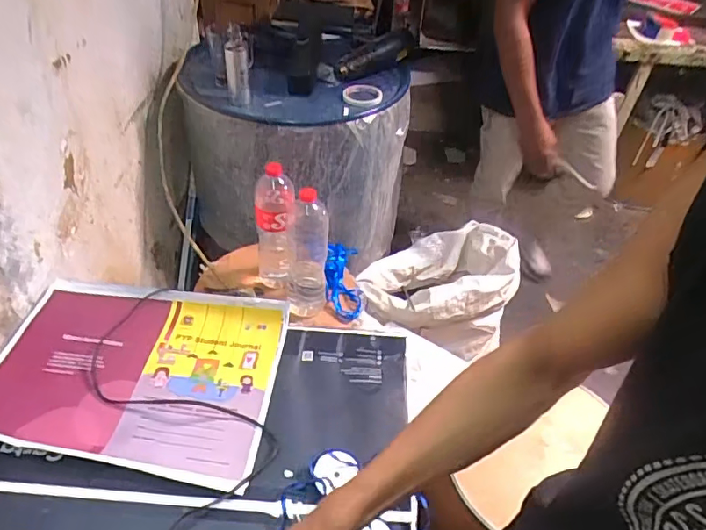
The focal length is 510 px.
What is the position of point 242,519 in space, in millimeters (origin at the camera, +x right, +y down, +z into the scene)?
(-134, 310, 615)

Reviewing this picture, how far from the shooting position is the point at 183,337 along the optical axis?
0.794 metres

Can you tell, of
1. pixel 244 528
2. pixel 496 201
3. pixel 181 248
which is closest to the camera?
pixel 244 528

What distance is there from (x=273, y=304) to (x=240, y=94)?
0.573 meters

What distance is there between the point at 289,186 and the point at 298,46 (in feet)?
1.469

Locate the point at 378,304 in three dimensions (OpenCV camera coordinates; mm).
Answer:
(64, 100, 1293)

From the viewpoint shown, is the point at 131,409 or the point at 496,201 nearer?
the point at 131,409

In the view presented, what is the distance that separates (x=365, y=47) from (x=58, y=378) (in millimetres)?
1047

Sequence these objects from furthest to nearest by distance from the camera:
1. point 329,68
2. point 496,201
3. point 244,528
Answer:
point 496,201
point 329,68
point 244,528

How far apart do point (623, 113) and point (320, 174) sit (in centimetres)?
194.0

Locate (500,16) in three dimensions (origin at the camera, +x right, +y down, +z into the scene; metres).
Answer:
(0.483, -0.818, 1.660)

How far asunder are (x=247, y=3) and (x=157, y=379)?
2048 millimetres

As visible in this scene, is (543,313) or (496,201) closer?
(496,201)

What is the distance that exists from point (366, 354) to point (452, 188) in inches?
76.41

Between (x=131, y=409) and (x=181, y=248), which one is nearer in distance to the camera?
(x=131, y=409)

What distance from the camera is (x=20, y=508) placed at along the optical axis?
615mm

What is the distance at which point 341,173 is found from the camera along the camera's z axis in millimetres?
1198

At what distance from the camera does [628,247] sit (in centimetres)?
34.0

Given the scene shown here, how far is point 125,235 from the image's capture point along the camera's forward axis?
1134 mm

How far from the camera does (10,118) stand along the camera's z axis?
73.4cm

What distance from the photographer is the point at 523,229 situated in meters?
2.027

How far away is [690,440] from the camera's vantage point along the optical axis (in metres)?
0.274

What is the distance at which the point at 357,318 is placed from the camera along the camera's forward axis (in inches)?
45.33
